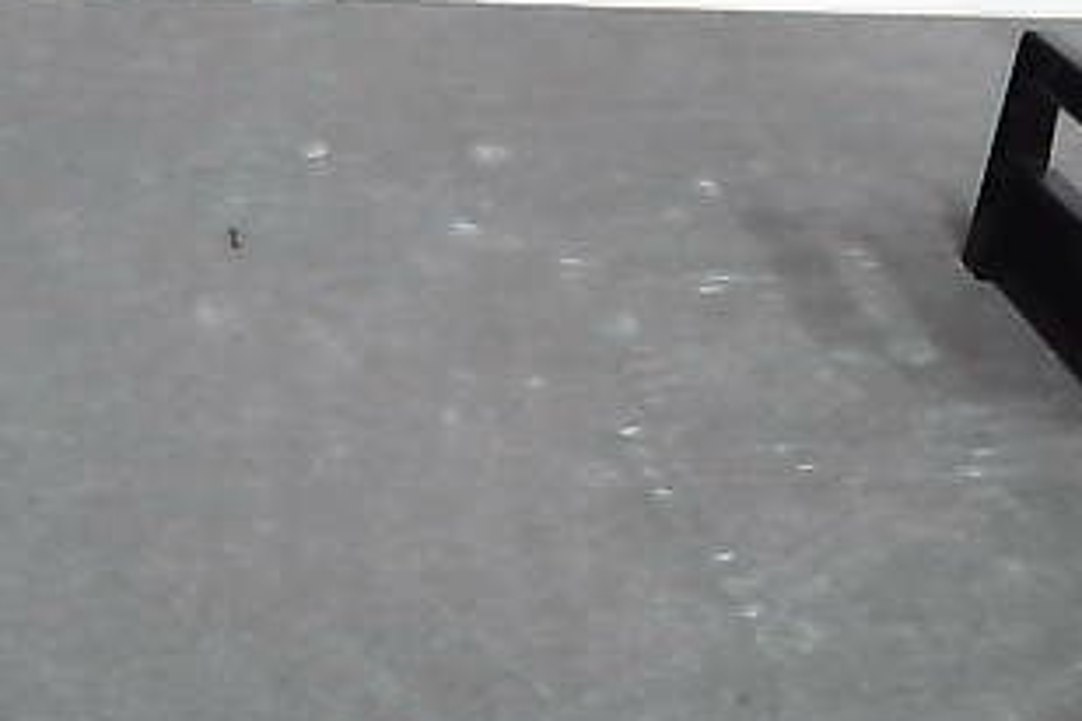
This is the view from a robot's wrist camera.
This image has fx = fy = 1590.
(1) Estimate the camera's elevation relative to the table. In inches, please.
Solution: 8.4 in.
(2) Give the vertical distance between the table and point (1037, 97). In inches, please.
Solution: 2.4 in.
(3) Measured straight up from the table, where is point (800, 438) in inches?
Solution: 0.0 in.
